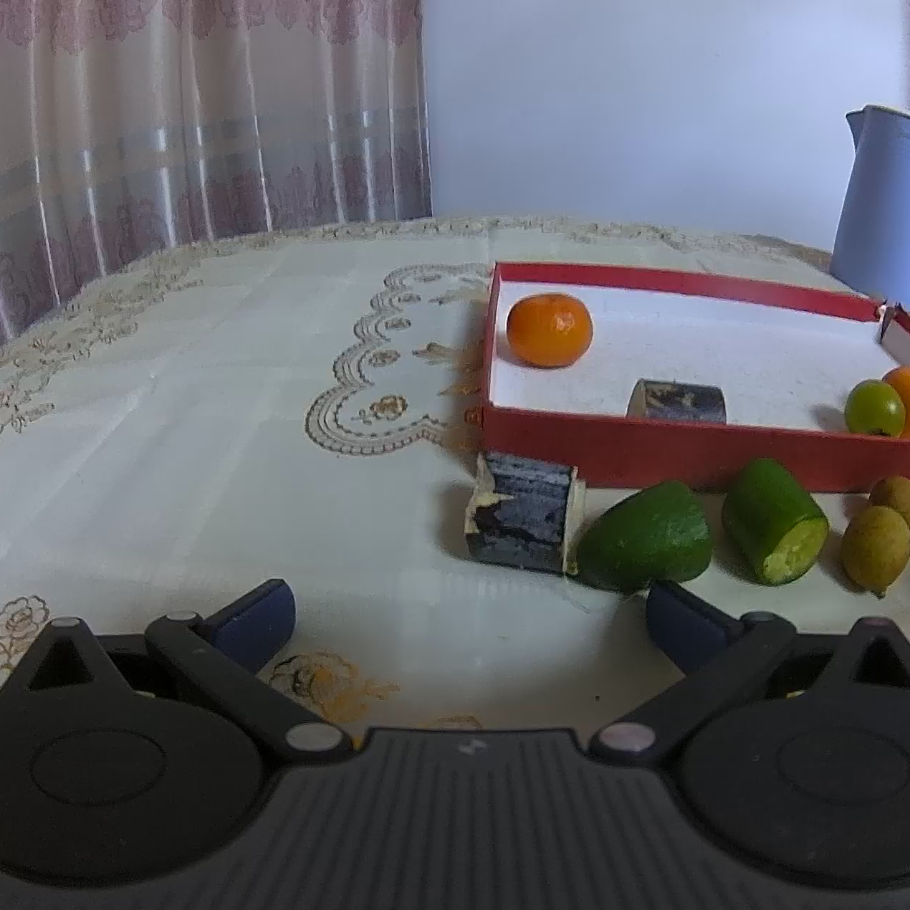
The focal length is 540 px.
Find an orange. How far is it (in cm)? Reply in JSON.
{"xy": [549, 332], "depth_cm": 25.7}
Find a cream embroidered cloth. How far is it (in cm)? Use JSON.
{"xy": [163, 429], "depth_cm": 23.7}
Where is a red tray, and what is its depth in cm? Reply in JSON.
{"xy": [738, 453], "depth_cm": 17.8}
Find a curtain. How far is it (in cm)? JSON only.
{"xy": [130, 143], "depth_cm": 59.3}
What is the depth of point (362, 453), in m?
0.220
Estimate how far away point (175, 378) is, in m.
0.282
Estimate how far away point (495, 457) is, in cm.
16.3
